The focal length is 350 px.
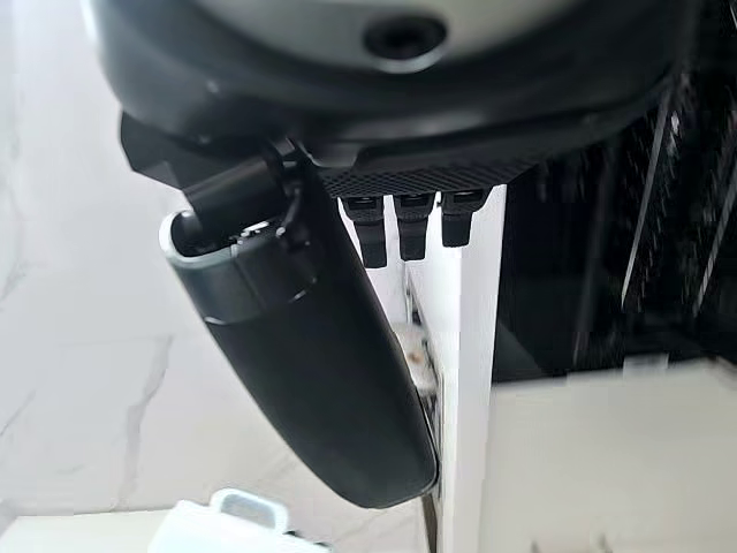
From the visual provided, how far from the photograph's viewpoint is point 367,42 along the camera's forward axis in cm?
4.2

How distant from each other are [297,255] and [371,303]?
0.83 inches

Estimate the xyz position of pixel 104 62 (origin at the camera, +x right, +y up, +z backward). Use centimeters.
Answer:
(-3.6, 3.0, -4.7)

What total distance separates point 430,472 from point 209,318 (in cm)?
7.1

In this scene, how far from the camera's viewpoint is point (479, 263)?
324mm

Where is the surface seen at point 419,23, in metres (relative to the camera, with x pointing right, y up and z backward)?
(0.006, 0.031, -0.041)

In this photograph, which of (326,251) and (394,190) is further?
(394,190)

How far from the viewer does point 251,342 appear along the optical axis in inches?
2.50

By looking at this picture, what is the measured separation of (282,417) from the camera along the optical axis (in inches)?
2.92

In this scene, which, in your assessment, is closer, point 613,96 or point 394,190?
point 613,96

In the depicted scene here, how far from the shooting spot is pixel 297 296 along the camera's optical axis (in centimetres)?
6.1

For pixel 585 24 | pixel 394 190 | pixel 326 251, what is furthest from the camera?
pixel 394 190

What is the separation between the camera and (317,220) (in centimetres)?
6.1

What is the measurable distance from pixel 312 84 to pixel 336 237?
2.6 centimetres

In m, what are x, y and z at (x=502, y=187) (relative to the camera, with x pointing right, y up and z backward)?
(0.117, 0.084, -0.300)

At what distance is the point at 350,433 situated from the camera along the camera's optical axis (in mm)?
77

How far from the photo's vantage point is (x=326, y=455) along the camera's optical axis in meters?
0.080

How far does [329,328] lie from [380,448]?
3.6cm

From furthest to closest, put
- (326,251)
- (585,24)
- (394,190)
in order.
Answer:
(394,190), (326,251), (585,24)

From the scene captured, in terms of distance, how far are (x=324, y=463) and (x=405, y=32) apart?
8.4 centimetres

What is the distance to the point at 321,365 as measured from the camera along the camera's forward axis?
0.068m

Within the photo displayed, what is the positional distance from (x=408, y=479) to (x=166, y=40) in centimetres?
9.9

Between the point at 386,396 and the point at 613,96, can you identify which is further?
the point at 386,396
